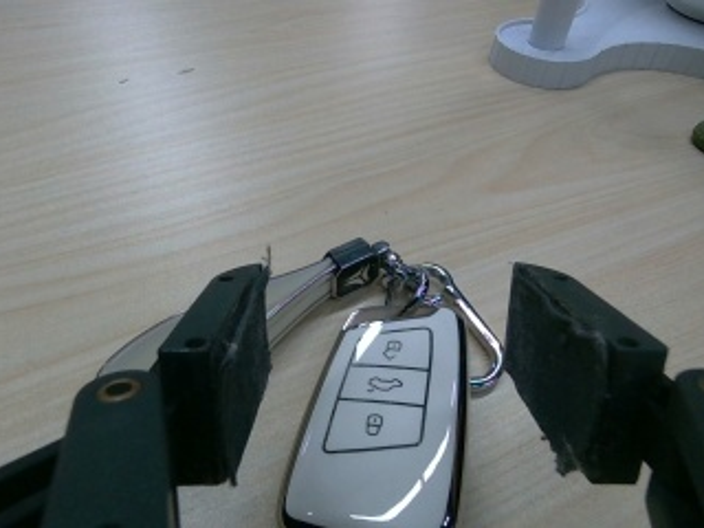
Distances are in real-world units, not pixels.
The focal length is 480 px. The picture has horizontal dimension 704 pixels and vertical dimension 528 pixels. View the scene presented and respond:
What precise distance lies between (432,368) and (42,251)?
13.9 cm

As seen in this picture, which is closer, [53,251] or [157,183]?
[53,251]

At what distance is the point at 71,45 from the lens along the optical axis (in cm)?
27.3

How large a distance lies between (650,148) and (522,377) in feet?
0.634

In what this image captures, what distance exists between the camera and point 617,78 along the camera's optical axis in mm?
281

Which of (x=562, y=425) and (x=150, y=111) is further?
(x=150, y=111)

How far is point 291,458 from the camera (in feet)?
0.358

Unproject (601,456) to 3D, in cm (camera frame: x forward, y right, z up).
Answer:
(7.2, 3.8, -2.9)

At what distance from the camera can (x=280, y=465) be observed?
122mm

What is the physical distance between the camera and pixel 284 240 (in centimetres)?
17.6

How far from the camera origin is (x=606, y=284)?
17.0 cm

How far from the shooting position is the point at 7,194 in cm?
18.4

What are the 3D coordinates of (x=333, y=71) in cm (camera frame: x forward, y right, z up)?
(26.8, -1.0, 10.8)

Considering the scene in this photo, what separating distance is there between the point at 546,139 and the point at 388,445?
183 mm

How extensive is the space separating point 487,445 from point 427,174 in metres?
0.118

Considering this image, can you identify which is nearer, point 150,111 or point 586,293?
point 586,293

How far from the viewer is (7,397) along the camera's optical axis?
129 mm

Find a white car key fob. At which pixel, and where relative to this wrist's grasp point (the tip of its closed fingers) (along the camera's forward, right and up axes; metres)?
(383,427), offset (-0.005, -0.002, -0.030)
